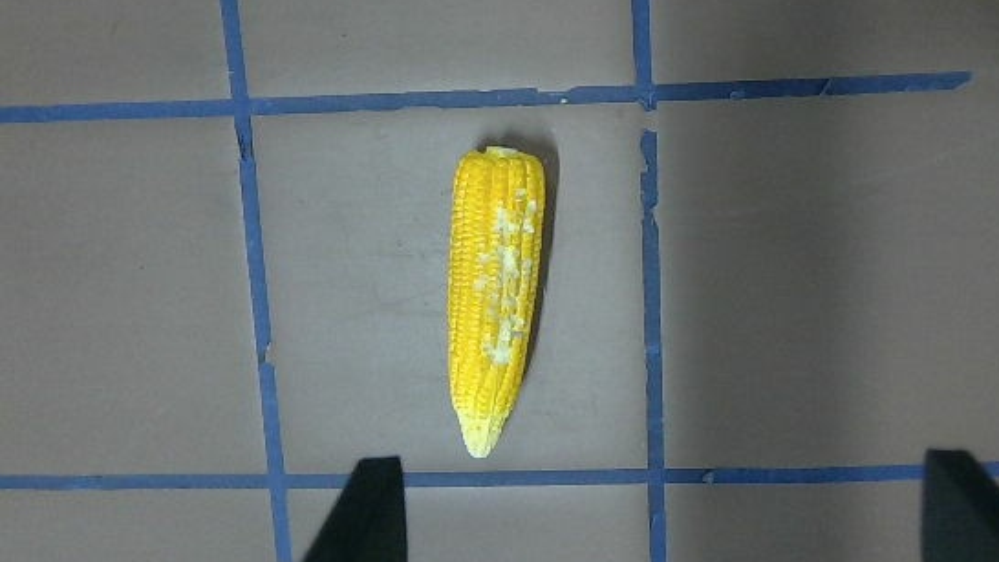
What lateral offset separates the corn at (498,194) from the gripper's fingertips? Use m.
left: 0.064
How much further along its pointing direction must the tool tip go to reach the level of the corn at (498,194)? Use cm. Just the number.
29.7
